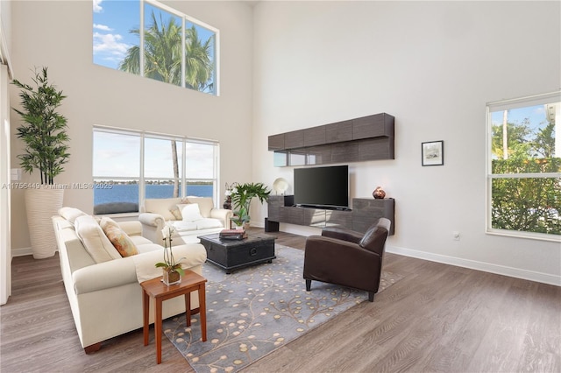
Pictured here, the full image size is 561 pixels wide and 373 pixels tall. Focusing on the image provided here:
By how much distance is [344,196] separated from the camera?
502cm

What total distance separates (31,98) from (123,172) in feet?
5.87

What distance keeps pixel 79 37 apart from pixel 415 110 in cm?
600

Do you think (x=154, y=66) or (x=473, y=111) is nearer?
(x=473, y=111)

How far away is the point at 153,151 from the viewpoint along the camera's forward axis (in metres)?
5.79

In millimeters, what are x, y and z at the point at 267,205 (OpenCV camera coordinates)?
(-313, 464, 6566)

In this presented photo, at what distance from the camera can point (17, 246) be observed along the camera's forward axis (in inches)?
169

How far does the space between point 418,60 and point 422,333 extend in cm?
397

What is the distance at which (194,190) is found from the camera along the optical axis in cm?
638

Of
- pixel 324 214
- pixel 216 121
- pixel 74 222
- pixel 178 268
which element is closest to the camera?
pixel 178 268

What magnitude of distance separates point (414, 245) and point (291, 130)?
3.58 m

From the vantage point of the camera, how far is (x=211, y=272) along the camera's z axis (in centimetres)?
348

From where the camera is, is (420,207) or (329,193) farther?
(329,193)

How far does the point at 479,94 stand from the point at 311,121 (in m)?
3.00

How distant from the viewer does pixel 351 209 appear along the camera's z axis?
4.76 meters

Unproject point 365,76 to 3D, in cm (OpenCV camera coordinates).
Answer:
(156, -203, 493)

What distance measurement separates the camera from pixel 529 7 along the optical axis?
10.8 feet

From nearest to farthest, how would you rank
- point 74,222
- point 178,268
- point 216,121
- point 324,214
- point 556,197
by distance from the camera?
point 178,268
point 74,222
point 556,197
point 324,214
point 216,121

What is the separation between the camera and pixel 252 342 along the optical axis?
1.96 metres

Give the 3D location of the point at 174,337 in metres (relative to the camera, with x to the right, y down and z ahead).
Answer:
(-0.80, 1.14, 2.02)

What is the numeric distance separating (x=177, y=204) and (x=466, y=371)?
15.9 feet

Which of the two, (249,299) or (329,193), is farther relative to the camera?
(329,193)

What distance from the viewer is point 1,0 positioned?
294cm
